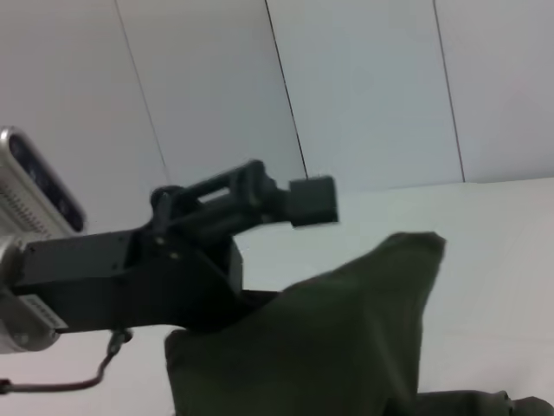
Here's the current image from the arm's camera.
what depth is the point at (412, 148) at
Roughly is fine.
1.10 m
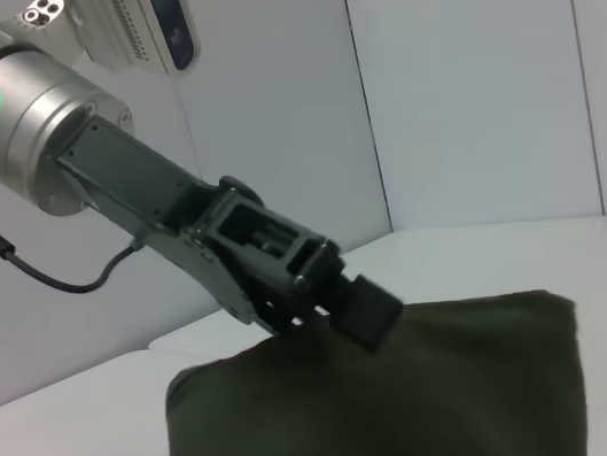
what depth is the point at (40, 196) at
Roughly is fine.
0.32 m
